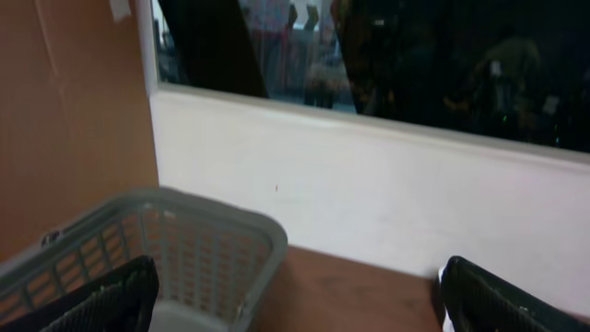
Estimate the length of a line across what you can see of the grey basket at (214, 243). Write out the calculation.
True span ≈ 30.7 cm
Edge pixels: (28, 255), (278, 264)
Span in the image = √((278 − 28)² + (264 − 255)²) = 250 px
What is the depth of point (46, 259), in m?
0.380
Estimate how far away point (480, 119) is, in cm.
63.3
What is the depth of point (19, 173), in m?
0.484
